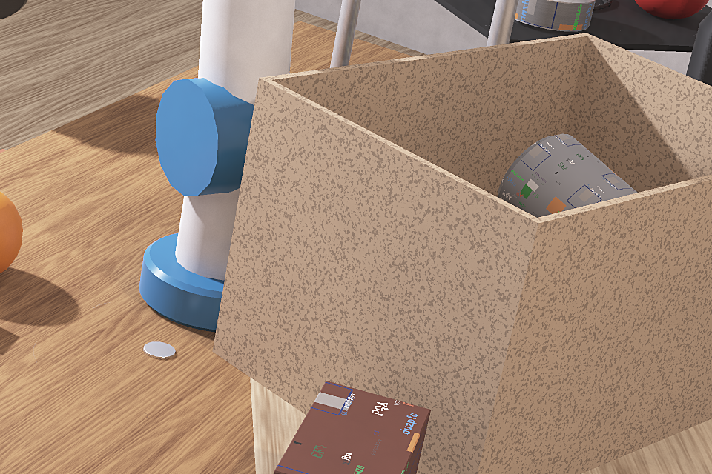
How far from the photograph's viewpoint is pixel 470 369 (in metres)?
1.15

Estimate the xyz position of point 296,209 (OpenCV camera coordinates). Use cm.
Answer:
(-4.2, -1.9, 124.2)

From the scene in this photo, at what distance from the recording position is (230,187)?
132.8 cm

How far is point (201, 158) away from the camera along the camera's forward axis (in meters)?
1.31

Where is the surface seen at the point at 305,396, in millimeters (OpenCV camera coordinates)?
(-36, 114, 1268)

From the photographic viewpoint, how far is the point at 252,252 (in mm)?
1283

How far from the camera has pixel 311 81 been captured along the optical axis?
50.30 inches

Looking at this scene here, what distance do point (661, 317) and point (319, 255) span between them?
0.808 feet

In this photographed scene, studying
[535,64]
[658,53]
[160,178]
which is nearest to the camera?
[535,64]

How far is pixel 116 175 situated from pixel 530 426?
1.874 feet

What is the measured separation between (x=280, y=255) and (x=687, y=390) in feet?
1.08

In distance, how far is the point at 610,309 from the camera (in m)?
1.20

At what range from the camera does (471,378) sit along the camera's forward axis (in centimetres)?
115.2

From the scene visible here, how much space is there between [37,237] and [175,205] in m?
0.15

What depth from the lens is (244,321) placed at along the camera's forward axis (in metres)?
1.30

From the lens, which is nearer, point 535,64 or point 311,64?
point 535,64

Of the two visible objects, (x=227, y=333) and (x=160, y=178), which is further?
(x=160, y=178)

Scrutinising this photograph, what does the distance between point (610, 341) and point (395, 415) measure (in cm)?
17.8

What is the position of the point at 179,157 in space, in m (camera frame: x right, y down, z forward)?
(-0.133, -0.060, 1.338)

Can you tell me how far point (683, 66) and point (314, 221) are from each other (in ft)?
11.65

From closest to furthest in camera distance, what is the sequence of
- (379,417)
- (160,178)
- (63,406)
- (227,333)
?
(379,417) → (63,406) → (227,333) → (160,178)

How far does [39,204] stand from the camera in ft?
4.99

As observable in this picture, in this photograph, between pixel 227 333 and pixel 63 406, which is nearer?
pixel 63 406
